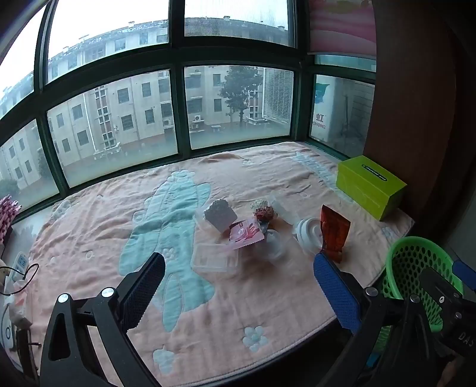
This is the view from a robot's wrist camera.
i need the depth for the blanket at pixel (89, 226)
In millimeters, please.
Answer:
405 millimeters
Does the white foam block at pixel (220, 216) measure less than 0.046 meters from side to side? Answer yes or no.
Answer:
no
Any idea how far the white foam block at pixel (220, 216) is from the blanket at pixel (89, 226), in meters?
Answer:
0.400 meters
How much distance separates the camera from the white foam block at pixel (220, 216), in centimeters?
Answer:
39.6 centimeters
